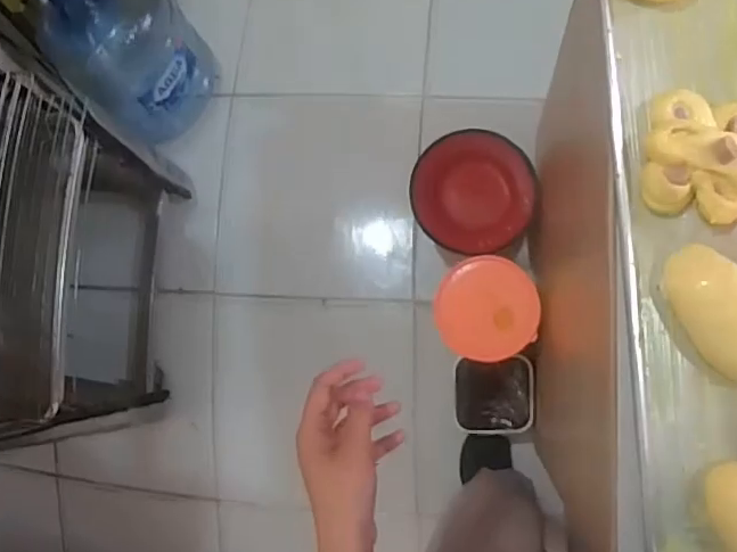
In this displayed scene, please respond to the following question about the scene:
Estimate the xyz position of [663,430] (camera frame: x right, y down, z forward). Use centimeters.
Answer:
(20.1, 11.1, 45.0)

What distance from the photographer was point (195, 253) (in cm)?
134.5

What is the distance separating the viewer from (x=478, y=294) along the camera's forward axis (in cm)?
97.3

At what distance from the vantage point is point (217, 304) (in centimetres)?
134.5

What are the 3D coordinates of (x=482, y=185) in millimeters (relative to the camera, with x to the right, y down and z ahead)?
(187, -149, 1140)

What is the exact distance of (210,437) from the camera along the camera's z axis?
4.276 feet

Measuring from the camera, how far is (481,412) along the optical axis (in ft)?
3.798

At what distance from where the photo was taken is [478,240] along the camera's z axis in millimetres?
1166

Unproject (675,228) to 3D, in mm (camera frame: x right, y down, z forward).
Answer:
(219, -34, 468)

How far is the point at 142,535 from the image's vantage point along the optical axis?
130.4cm

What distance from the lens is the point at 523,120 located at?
1306 mm

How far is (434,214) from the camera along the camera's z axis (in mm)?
1152
